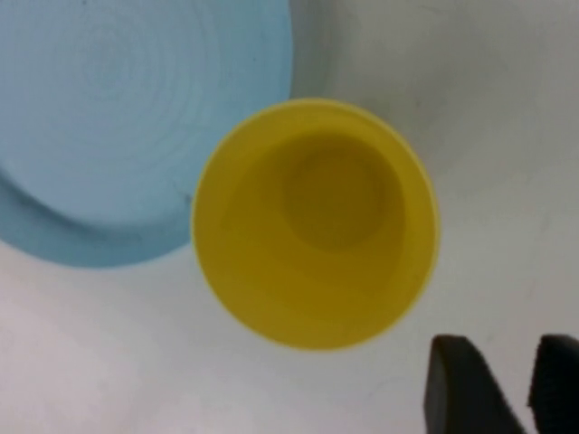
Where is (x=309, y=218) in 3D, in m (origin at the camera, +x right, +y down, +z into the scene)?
(0.013, -0.002, 0.256)

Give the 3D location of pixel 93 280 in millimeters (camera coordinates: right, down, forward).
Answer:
(-100, 31, 292)

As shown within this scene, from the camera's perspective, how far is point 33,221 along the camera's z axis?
0.936 feet

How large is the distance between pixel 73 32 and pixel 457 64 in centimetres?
18.0

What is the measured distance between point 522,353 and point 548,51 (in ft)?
0.442

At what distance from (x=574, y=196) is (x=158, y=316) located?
0.207 m

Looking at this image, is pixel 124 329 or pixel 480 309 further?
pixel 124 329

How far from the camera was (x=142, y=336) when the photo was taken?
0.293m

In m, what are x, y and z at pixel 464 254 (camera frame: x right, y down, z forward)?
(0.084, 0.014, 0.252)

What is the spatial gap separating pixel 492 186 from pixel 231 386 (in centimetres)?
16.4

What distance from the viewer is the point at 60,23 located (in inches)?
10.49

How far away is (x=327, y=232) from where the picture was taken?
10.09 inches

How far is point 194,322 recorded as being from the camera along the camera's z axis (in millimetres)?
285

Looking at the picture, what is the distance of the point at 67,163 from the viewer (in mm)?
280

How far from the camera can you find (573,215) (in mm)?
240

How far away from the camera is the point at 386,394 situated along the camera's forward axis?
0.887 feet

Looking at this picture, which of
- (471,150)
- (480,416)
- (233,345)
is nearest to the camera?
(480,416)

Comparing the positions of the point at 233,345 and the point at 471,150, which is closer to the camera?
the point at 471,150

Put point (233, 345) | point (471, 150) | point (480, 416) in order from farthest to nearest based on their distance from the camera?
1. point (233, 345)
2. point (471, 150)
3. point (480, 416)

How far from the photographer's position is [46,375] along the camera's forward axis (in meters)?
0.310

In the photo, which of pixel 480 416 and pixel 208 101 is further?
pixel 208 101

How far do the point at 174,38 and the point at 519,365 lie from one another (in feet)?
0.728

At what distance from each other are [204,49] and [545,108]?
15.3cm
